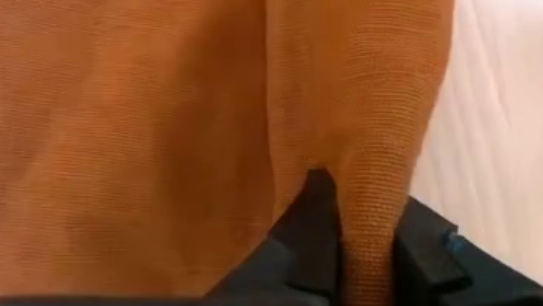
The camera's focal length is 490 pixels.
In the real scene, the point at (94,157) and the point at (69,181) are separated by 0.7 cm, point to point.
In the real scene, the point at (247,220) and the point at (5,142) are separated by 5.5 cm, point to point.
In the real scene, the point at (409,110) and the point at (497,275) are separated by 3.6 cm, point to point.
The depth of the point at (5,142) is 10.3 cm.
